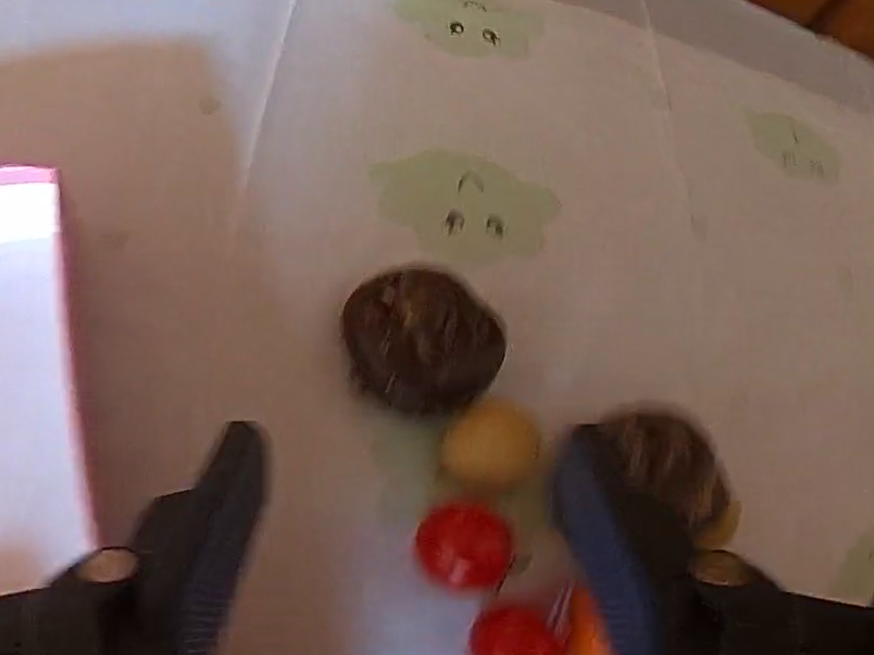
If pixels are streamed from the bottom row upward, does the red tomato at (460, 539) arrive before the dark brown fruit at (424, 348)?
yes
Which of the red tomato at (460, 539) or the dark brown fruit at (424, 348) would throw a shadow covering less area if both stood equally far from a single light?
the red tomato
